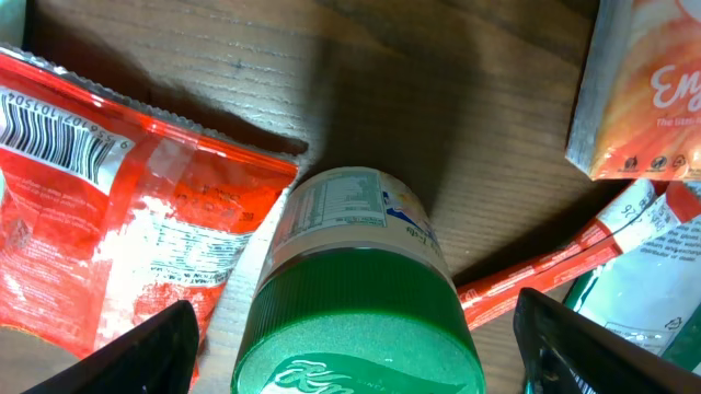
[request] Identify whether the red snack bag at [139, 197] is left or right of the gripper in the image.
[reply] left
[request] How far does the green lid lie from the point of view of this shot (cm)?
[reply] 7.9 centimeters
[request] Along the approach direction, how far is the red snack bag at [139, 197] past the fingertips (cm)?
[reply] 3.9 centimeters
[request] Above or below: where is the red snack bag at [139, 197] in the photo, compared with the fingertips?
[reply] above
